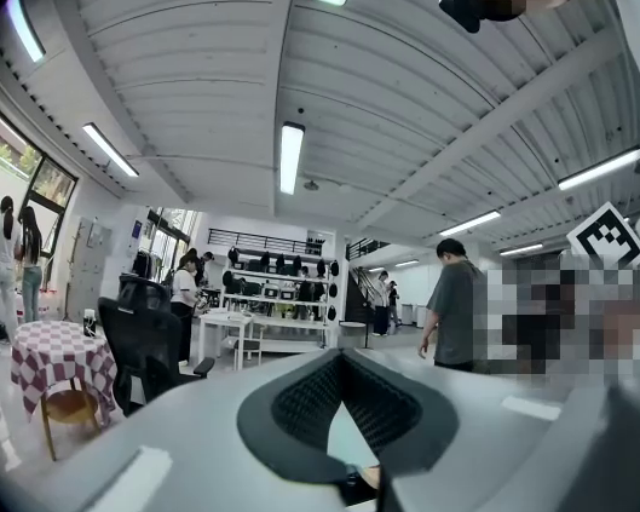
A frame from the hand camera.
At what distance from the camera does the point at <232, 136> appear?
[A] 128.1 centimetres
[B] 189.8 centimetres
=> [B] 189.8 centimetres
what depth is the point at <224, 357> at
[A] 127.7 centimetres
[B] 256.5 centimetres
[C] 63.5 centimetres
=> [B] 256.5 centimetres
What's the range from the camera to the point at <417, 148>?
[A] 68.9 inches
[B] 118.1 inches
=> [A] 68.9 inches
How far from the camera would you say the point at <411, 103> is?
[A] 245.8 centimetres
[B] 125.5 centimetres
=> [B] 125.5 centimetres
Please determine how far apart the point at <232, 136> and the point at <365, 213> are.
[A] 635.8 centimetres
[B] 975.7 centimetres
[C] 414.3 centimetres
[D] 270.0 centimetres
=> [D] 270.0 centimetres
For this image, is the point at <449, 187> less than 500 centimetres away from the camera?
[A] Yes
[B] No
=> [A] Yes
